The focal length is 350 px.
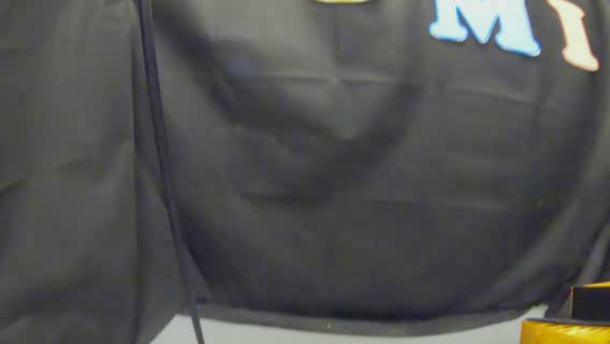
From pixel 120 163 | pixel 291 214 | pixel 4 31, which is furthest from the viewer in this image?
pixel 291 214

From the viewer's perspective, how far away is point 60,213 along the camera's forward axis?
692 mm

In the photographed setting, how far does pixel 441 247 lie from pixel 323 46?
737mm

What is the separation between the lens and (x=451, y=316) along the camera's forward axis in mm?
1130

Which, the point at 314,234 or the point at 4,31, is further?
the point at 314,234

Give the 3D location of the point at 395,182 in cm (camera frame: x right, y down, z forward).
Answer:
(25.4, 2.5, 93.5)

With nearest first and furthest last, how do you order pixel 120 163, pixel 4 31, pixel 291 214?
pixel 4 31 → pixel 120 163 → pixel 291 214

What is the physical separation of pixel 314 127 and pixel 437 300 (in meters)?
0.788

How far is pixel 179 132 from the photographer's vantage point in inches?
37.94

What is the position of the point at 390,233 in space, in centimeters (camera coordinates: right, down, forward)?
(25.8, 19.7, 98.3)

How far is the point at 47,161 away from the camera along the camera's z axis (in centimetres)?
65.7

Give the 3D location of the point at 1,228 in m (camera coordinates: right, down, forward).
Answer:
(-0.683, 0.117, 0.545)

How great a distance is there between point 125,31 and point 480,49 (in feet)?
3.253

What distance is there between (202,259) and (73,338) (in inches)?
20.95

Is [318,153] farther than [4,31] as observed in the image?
Yes

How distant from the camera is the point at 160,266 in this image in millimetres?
1009

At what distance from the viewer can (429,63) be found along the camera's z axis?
855 millimetres

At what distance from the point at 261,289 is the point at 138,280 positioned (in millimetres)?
431

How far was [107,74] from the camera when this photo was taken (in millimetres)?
793

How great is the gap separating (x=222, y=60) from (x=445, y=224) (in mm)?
823

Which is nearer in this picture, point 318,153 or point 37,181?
point 37,181

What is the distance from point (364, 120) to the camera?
913 millimetres

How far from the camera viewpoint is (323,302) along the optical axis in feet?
3.660
